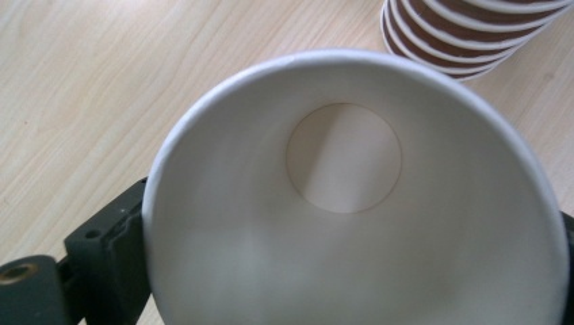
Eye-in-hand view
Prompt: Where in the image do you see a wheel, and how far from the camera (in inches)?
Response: not in frame

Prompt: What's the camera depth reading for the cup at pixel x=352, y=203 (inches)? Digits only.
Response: 6.4

